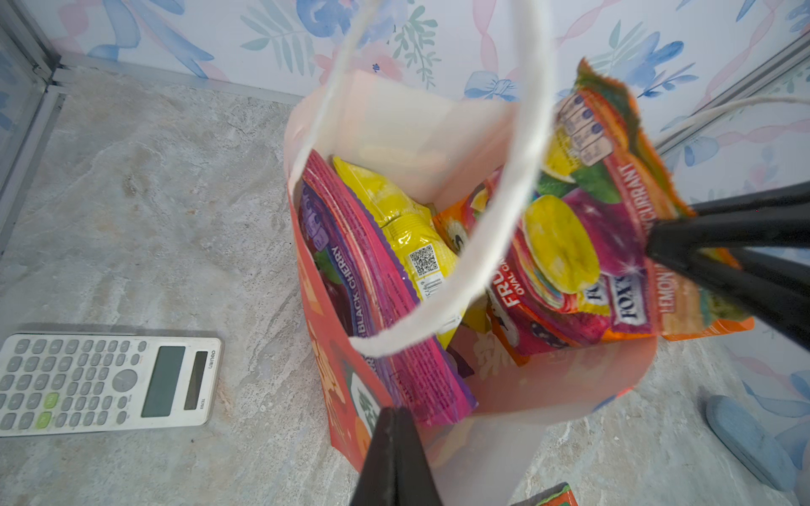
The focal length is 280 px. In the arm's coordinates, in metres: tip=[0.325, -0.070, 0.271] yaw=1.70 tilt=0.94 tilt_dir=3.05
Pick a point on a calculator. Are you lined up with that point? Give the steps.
Calculator: pixel (77, 383)
Spot straight below the gripper: (367, 417)
Error right in the picture: about -0.224 m
Error up in the picture: about 0.022 m
Picture right, in the arm's axes = (cos(yaw), sin(yaw)) = (cos(1.70), sin(1.70)) = (-0.129, 0.992)
Picture up, in the arm's axes = (-sin(yaw), cos(yaw)) = (-0.992, -0.129)
Move = error right * picture right + error up * picture up = -0.224 * (-0.129, 0.992) + 0.022 * (-0.992, -0.129) = (0.007, -0.225) m
New position = tip + move = (0.325, -0.070) + (0.007, -0.225) = (0.332, -0.295) m
Length of the move = sqrt(0.007^2 + (-0.225)^2) = 0.225 m
Lined up (within 0.02 m)? 0.225 >= 0.02, so no
